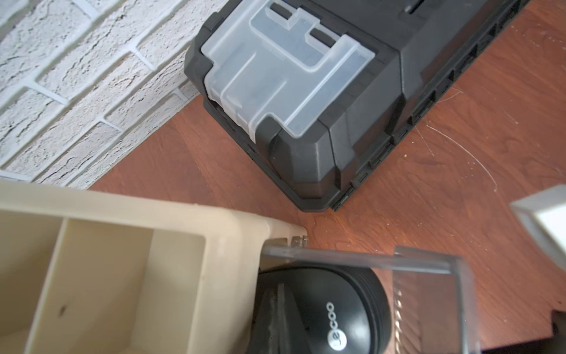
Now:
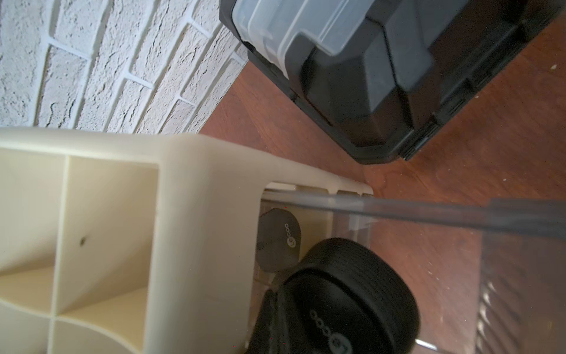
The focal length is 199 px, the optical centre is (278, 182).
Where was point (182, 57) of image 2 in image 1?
[116, 81]
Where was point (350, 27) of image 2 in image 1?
[307, 123]
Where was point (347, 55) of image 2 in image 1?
[305, 141]
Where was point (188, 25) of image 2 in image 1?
[130, 53]
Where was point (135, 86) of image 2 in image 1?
[39, 98]
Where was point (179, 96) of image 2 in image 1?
[103, 119]
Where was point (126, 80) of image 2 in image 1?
[28, 89]
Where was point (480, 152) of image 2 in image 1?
[374, 204]
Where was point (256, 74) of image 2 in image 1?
[201, 114]
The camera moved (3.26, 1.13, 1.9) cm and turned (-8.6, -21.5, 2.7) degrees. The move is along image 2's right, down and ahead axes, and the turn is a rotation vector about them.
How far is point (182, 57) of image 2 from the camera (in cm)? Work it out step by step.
Same point in image 1: (116, 81)
Lens distortion: small, but non-square pixels can throw off triangulation
Depth ≈ 36.6 cm
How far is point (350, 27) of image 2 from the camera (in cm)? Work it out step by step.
Same point in image 1: (307, 123)
Lens distortion: small, but non-square pixels can throw off triangulation
Depth ≈ 10.2 cm
